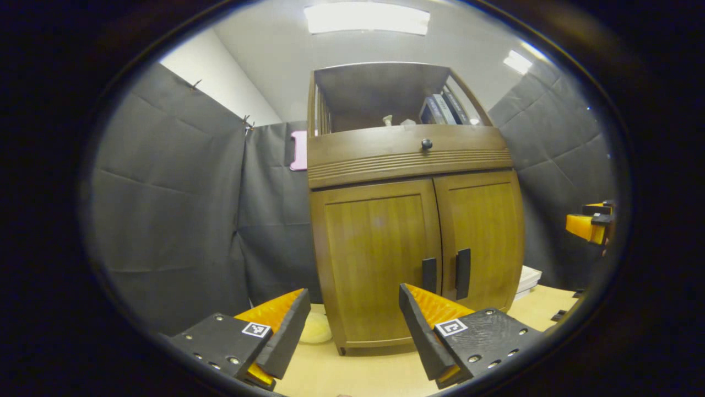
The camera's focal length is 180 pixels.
<question>Distance from camera to pixel (278, 307): does it exceed 2 inches?</question>
<answer>yes</answer>
<question>Distance from camera to pixel (438, 320): does it exceed 6 inches?</question>
<answer>no</answer>
<question>Distance from camera to pixel (439, 312): does it exceed 1 inch?</question>
<answer>yes</answer>
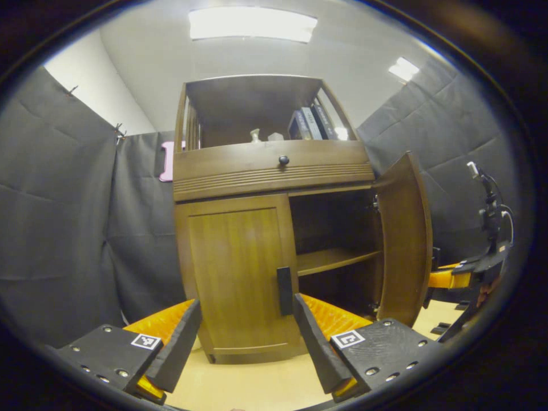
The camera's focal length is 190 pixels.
<question>Distance from camera to pixel (226, 203): does it exceed 7 inches?</question>
<answer>yes</answer>
<question>Distance from camera to pixel (283, 342): does it exceed 5 inches?</question>
<answer>yes</answer>
<question>Distance from camera to pixel (187, 230): does it exceed 9 inches?</question>
<answer>yes</answer>
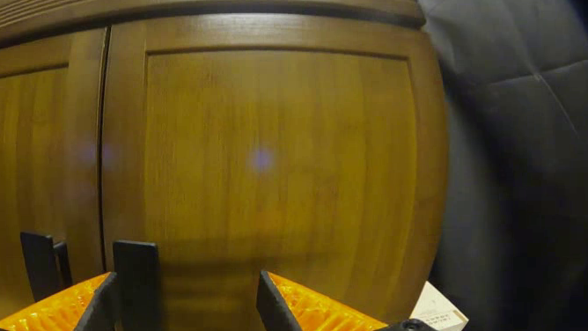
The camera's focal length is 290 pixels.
<question>Distance from camera to pixel (305, 140): does it exceed 20 inches?</question>
<answer>no</answer>
<question>Distance from camera to pixel (123, 263): does it exceed 10 inches?</question>
<answer>no</answer>
<question>Distance from camera to pixel (120, 101): does it exceed 10 inches?</question>
<answer>no</answer>
